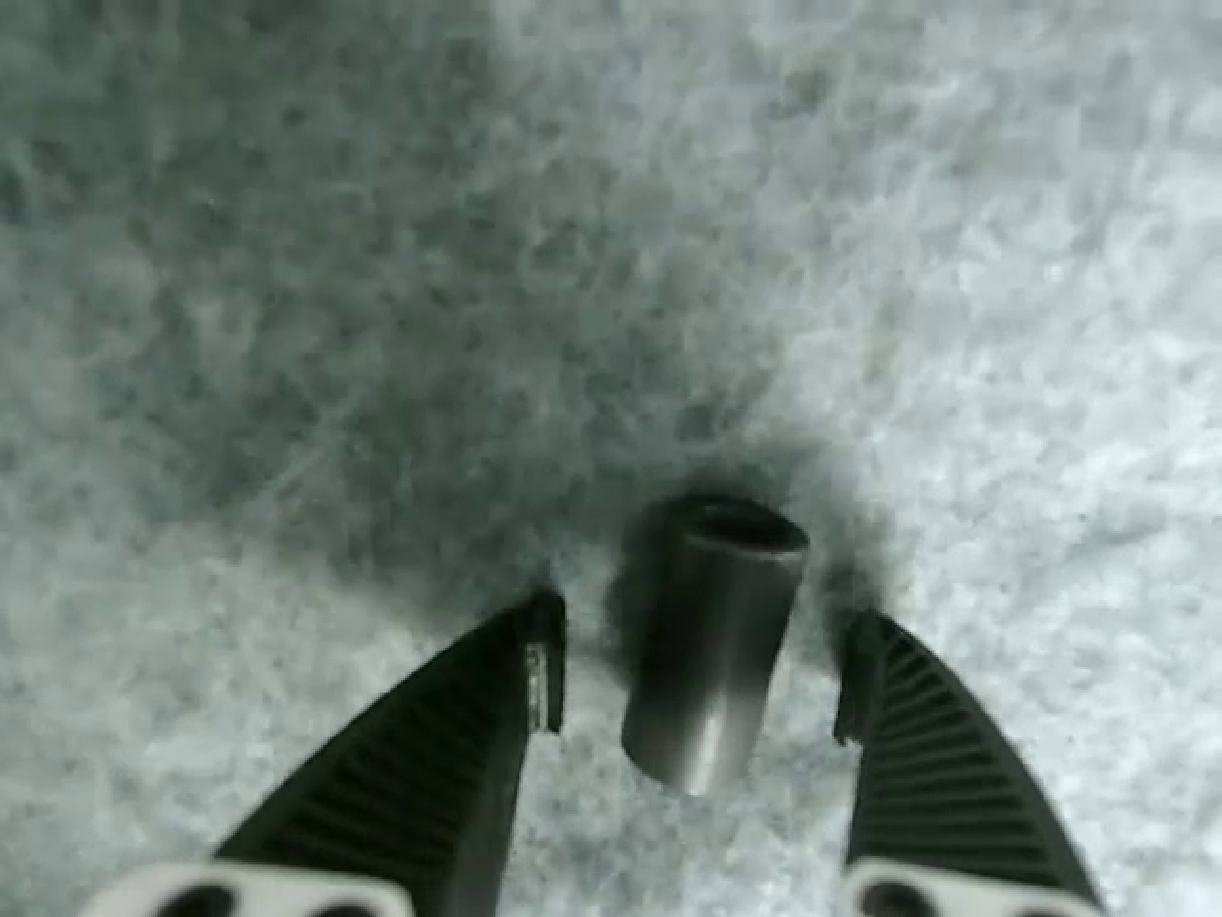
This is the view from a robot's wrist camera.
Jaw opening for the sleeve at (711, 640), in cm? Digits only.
1.7
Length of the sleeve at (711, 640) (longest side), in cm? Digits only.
3.6
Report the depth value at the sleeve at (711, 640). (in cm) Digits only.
10.1
